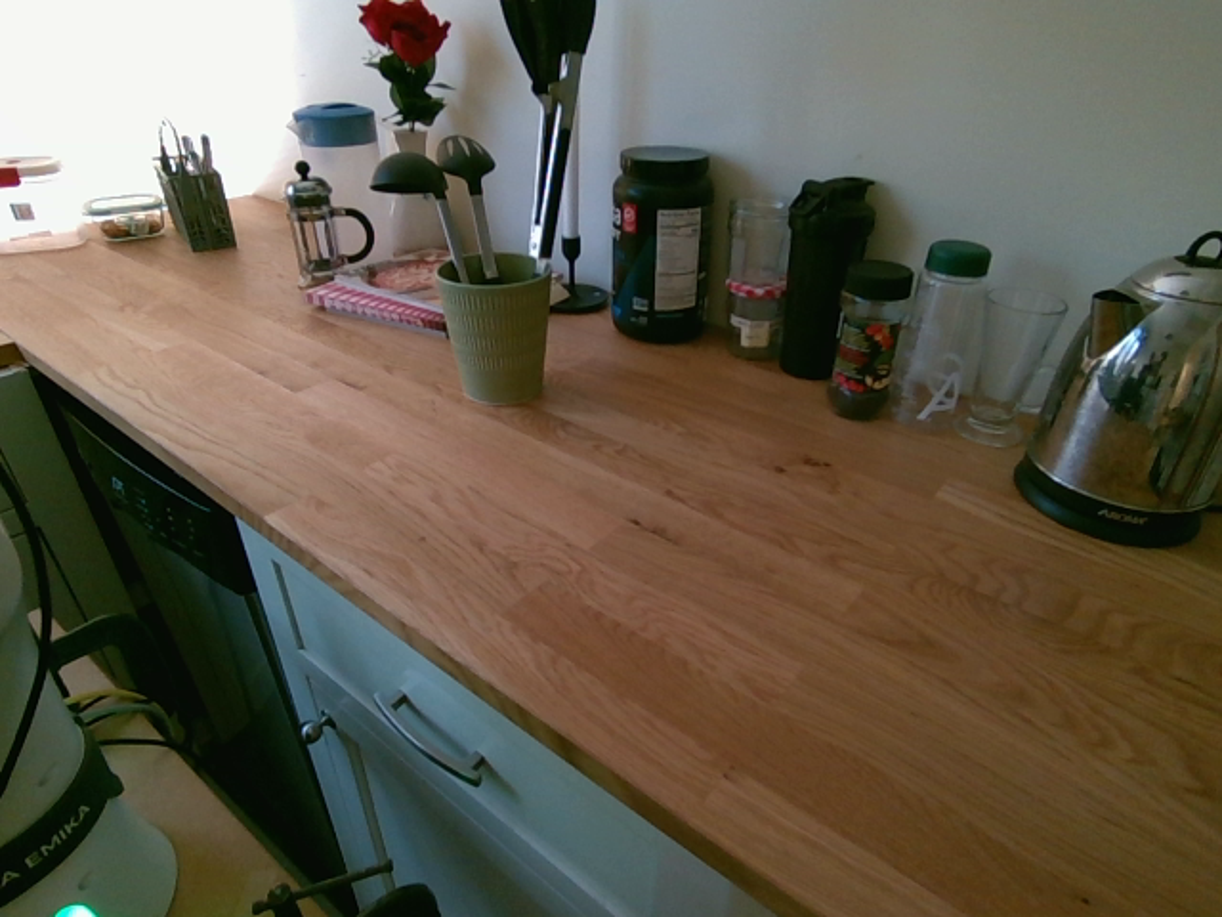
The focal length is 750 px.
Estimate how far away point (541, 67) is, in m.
0.730
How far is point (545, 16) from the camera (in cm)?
69.4
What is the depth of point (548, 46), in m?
0.719
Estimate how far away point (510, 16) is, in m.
0.707
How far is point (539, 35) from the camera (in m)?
0.705
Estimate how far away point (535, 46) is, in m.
0.716
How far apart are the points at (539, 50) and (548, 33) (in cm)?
1.7
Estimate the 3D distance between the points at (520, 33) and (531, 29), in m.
0.016
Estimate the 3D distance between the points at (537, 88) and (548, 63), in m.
0.028
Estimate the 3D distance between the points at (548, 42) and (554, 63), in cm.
2.5
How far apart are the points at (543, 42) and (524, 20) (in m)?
0.026
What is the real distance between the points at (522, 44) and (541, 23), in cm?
3.5
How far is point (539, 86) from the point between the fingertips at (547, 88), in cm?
1.1
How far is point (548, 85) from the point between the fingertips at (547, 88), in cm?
1.2
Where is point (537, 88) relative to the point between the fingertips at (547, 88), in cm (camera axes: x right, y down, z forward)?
-0.9, 0.4, -0.7
